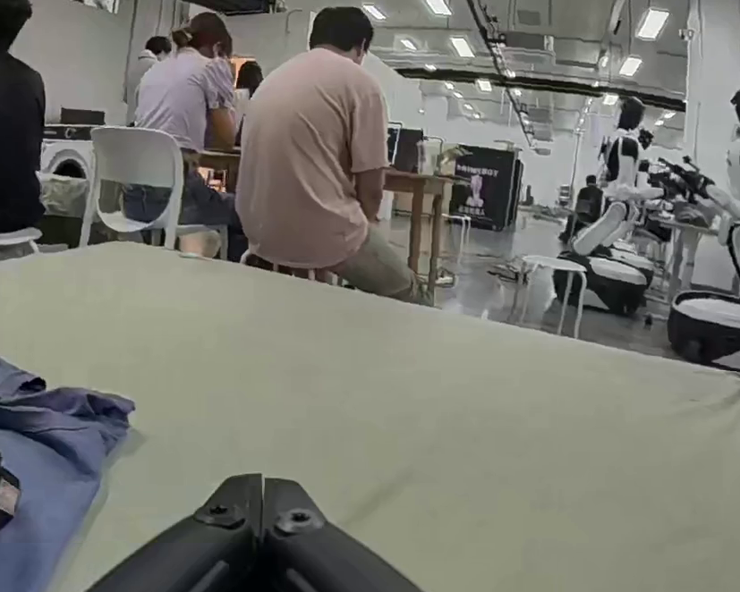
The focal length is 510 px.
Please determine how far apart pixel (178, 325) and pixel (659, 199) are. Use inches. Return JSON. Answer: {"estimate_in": 132.9}
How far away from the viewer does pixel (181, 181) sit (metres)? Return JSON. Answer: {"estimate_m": 1.541}
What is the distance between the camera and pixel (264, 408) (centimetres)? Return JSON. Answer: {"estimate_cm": 49.9}
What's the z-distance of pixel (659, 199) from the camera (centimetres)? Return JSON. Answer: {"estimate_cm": 311.4}
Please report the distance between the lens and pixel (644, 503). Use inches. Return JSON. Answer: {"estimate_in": 16.2}
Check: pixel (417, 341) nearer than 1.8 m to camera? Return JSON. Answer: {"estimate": true}
